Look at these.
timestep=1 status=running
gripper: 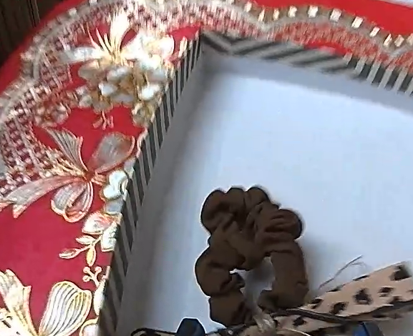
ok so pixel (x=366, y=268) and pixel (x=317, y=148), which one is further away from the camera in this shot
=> Pixel (x=317, y=148).
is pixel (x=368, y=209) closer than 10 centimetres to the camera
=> No.
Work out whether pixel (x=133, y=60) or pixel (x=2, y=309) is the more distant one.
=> Pixel (x=133, y=60).
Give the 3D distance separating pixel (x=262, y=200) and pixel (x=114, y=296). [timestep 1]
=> 8.2 centimetres.
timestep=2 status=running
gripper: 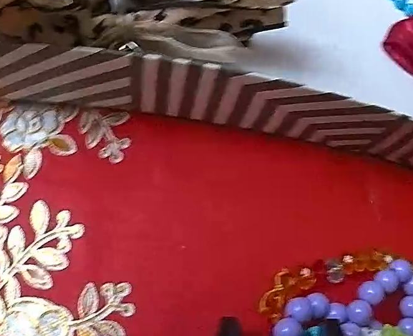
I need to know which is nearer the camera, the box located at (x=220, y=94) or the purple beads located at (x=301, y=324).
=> The purple beads.
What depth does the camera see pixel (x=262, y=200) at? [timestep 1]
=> 18.4 centimetres.
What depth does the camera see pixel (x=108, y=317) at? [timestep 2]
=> 12.4 centimetres.
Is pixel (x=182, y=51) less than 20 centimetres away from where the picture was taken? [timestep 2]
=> Yes.
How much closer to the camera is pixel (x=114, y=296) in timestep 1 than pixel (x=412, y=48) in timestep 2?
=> 4.9 centimetres.
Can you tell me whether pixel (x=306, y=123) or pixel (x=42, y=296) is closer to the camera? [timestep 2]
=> Pixel (x=42, y=296).
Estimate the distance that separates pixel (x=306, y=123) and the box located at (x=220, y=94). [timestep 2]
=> 3.7 centimetres.
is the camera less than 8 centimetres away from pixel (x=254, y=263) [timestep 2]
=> No.
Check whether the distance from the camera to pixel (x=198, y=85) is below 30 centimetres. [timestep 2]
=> Yes.
